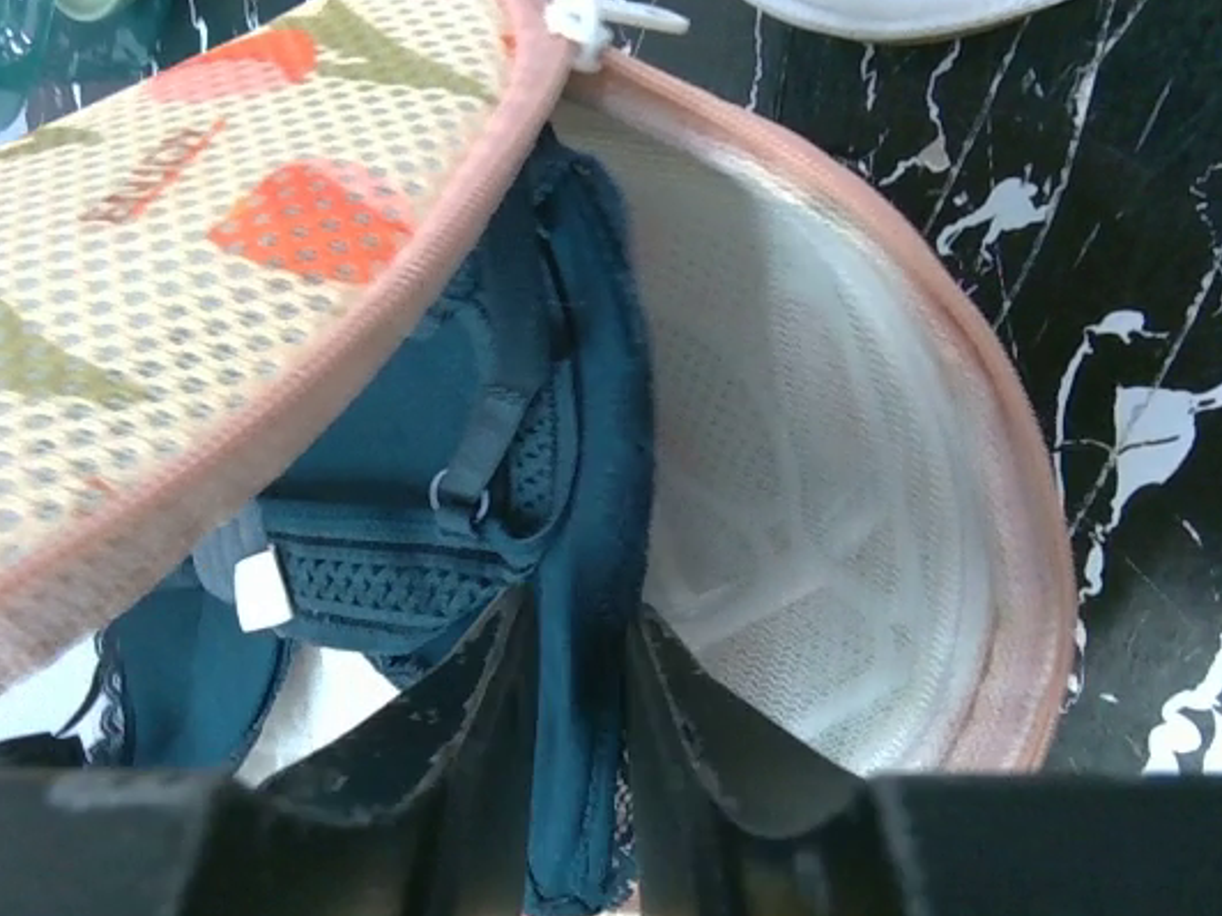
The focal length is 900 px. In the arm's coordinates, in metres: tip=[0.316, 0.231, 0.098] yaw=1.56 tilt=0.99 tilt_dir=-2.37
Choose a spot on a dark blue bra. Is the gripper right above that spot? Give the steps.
Dark blue bra: pixel (528, 456)
Where the gripper would land: (849, 522)
Gap right in the picture ≈ 0.000 m
Gap up in the picture ≈ 0.028 m
Picture right, in the arm's axes = (cos(yaw), sin(yaw)) = (cos(1.56), sin(1.56)) = (0.011, 1.000)
Picture up, in the arm's axes = (-sin(yaw), cos(yaw)) = (-1.000, 0.011)
Move = gap right × picture right + gap up × picture up = 0.000 × (0.011, 1.000) + 0.028 × (-1.000, 0.011) = (-0.028, 0.000) m
Target = tip + move = (0.316, 0.231) + (-0.028, 0.000) = (0.288, 0.231) m
Length of the move = √((-0.028)² + 0.000²) = 0.028 m
Lined up (within 0.02 m)? 0.028 ≥ 0.02, so no
